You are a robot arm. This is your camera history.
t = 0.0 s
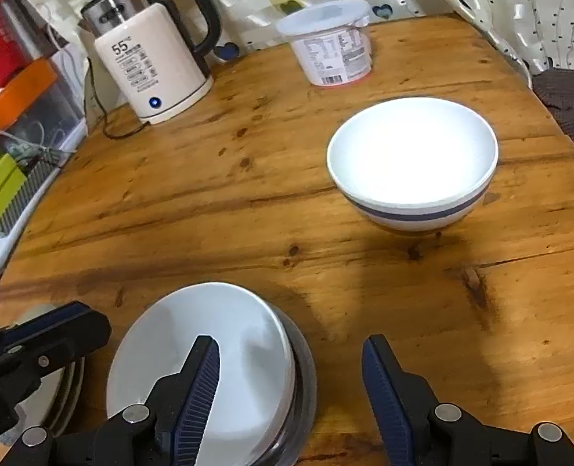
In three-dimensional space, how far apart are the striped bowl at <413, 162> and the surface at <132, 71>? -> Roughly 43.9 centimetres.
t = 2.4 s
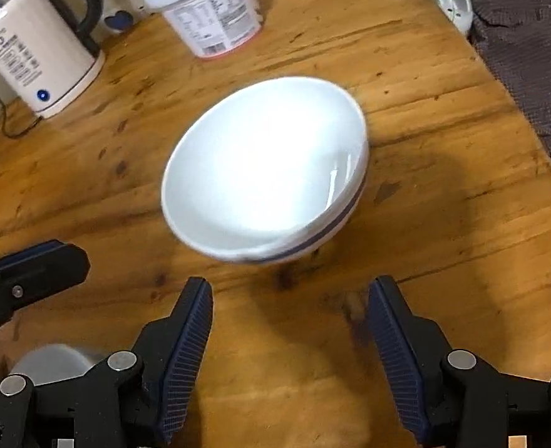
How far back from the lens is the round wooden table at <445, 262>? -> Roughly 18.6 centimetres.
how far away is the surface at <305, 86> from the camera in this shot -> Roughly 20.4 centimetres.
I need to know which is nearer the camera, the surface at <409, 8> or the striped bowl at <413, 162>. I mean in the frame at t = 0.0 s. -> The striped bowl at <413, 162>.
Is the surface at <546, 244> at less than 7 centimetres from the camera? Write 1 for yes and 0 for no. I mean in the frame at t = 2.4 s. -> 0
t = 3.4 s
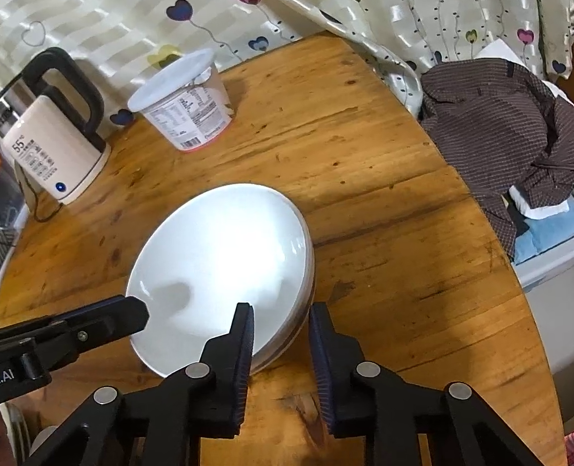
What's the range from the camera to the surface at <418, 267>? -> Roughly 16.8 centimetres.
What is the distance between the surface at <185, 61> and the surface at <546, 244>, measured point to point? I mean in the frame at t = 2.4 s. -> Roughly 39.2 centimetres.
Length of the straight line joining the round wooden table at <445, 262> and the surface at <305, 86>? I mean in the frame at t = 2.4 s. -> Roughly 12.2 centimetres.
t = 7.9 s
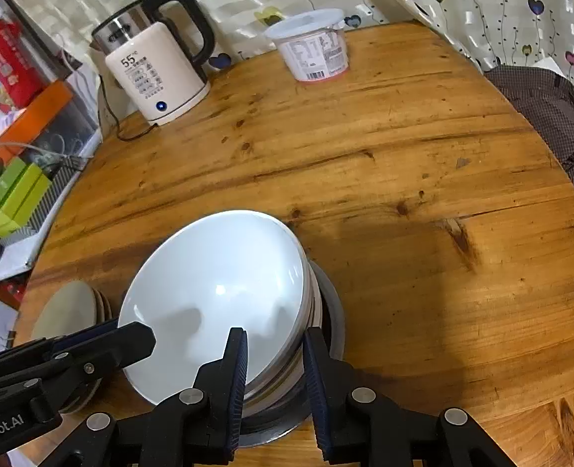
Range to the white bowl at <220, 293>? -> Roughly 18.3 centimetres.
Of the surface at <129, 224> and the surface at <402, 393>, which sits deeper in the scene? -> The surface at <129, 224>.
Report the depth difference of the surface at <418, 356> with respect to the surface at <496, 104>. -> Roughly -9.9 centimetres.
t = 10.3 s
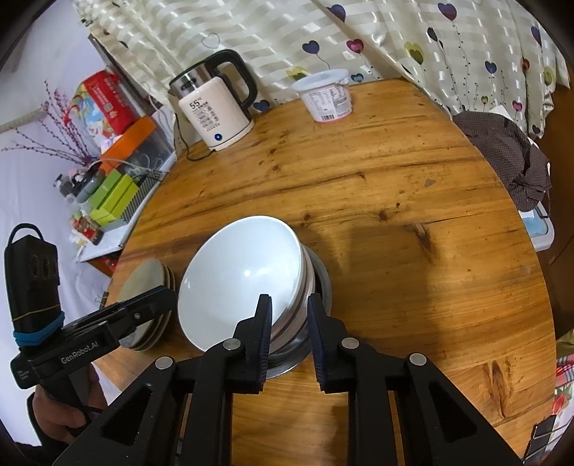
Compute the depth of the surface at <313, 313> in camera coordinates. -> Roughly 10.2 centimetres.
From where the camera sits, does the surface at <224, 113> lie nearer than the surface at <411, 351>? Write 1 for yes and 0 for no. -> 0
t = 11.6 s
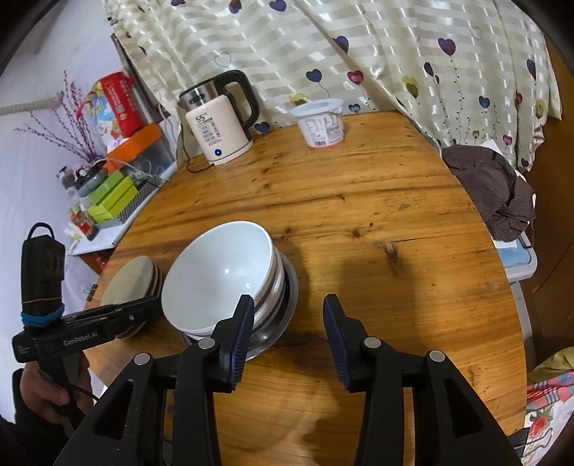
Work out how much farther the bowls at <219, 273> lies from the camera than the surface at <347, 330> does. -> Roughly 13.4 centimetres.
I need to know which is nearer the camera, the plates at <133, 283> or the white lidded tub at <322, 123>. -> The plates.
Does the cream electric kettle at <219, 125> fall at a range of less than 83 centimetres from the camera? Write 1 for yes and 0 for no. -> 1
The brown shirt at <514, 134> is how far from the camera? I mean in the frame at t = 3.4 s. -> Roughly 37.6 centimetres.
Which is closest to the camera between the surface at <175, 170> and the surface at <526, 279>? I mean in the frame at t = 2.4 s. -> The surface at <526, 279>.
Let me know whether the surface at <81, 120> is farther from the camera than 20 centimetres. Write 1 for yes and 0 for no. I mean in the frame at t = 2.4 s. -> 1
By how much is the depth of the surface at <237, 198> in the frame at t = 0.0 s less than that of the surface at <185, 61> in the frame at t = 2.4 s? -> 6.6 centimetres.
